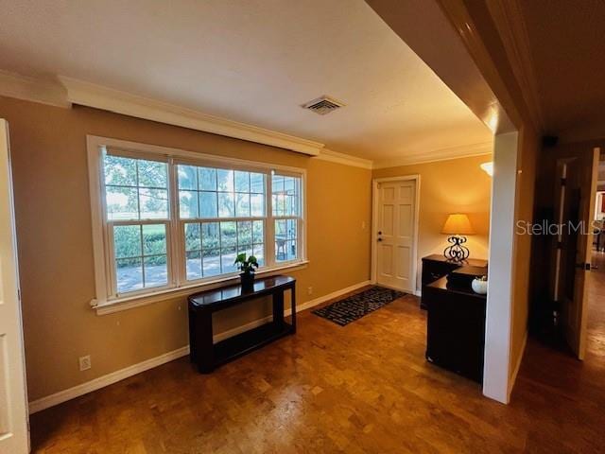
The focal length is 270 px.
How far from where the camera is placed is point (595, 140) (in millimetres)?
2902

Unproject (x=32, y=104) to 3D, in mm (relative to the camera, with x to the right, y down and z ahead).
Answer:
(-1883, -854, 1883)

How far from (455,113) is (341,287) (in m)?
2.93

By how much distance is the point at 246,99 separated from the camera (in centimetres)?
220

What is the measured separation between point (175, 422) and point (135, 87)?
239 centimetres

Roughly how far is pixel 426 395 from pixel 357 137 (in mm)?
2697

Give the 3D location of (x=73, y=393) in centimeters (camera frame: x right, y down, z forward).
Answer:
(-177, 129, 209)

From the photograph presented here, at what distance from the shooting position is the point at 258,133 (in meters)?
3.00

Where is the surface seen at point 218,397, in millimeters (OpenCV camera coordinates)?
(-646, 1317, 2084)

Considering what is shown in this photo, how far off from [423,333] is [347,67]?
285 centimetres

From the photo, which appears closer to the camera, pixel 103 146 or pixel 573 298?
pixel 103 146

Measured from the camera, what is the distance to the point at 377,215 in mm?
4867

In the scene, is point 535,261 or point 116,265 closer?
point 116,265

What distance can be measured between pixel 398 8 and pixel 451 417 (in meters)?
2.35

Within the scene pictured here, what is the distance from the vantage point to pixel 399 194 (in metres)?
4.61

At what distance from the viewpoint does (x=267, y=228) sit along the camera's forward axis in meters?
3.37

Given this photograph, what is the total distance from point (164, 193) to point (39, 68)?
113 cm

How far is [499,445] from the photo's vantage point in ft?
5.37

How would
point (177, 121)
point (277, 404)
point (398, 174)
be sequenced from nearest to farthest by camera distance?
point (277, 404) → point (177, 121) → point (398, 174)

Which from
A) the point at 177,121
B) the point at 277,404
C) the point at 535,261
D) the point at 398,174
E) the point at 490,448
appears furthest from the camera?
the point at 398,174

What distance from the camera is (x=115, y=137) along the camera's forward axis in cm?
220

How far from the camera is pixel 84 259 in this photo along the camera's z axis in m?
2.11

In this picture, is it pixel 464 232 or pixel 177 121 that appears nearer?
pixel 177 121
